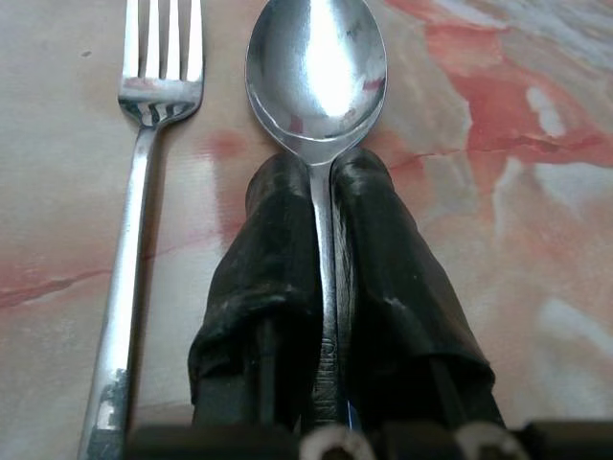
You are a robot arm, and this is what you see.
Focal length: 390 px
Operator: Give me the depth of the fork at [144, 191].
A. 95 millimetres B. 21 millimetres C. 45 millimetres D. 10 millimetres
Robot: A
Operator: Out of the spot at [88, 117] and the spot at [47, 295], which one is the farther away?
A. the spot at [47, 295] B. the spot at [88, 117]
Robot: B
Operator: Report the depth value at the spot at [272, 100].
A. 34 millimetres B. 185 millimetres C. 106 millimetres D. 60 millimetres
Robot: C
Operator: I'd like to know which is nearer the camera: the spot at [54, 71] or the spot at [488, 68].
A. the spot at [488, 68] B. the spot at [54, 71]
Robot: B
